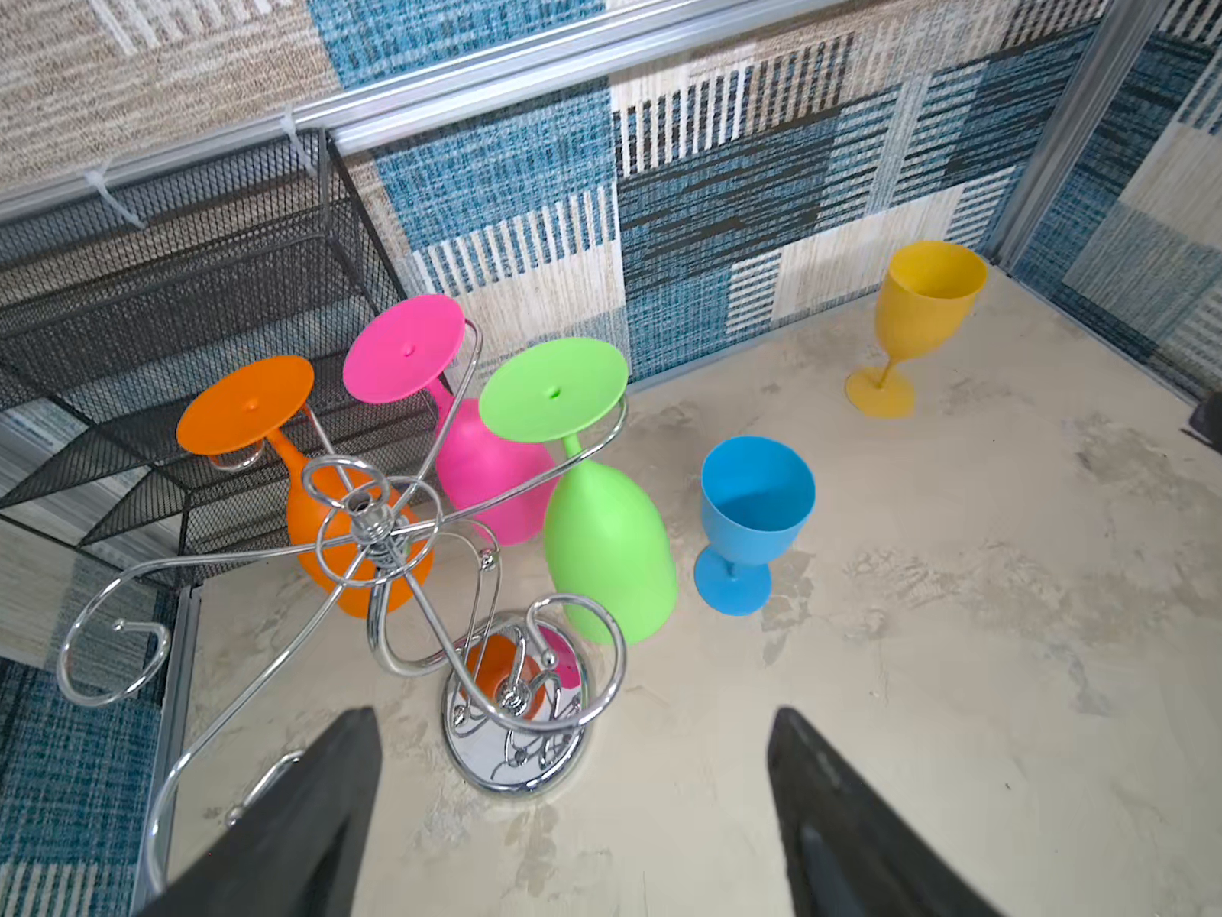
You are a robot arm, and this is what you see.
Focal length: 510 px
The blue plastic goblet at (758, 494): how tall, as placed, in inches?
6.6 in.
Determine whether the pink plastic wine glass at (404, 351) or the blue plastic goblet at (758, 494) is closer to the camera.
The pink plastic wine glass.
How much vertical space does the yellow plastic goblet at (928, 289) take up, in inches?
6.6 in.
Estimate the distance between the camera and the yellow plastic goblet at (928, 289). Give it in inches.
20.8 in.
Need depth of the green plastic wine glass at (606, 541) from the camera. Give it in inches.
11.3 in.
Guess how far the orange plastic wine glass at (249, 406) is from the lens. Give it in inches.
11.2 in.
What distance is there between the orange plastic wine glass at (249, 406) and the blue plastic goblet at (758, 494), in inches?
15.1 in.
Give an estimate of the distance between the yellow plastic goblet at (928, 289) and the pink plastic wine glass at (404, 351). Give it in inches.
20.9 in.
